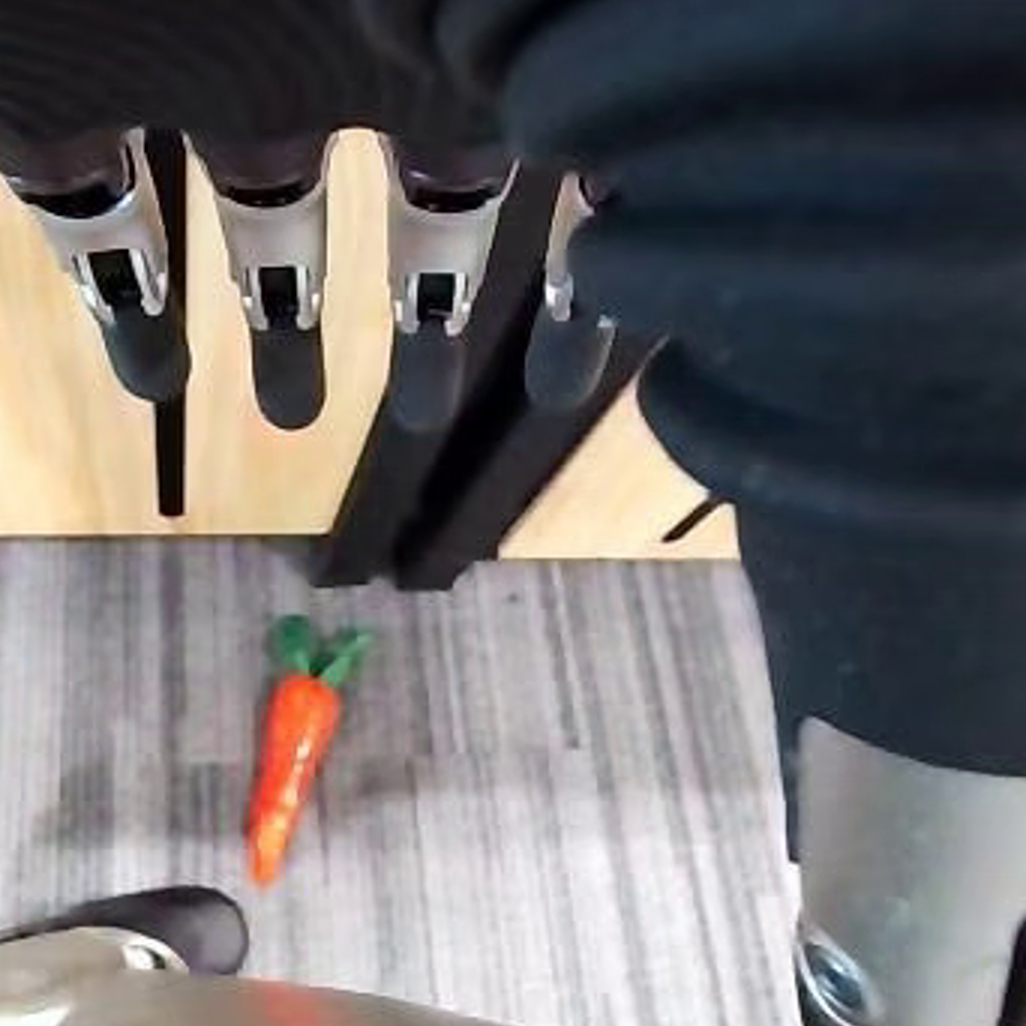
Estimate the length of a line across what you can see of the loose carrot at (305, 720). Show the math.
Actual span ≈ 18.5 cm
Edges: (286, 860), (319, 628)
Span in pixels = √((319 − 286)² + (860 − 628)²) = 234 px
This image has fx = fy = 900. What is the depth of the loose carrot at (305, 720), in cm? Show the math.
Depth = focal length × actual span / span in pixels = 900 × 18.5 / 234 = 71.2 cm
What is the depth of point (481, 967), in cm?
66.8
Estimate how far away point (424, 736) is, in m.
0.724
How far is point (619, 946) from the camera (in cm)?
69.8
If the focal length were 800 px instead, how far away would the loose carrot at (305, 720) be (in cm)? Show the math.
Depth = focal length × actual span / span in pixels = 800 × 18.5 / 234 = 63.2 cm
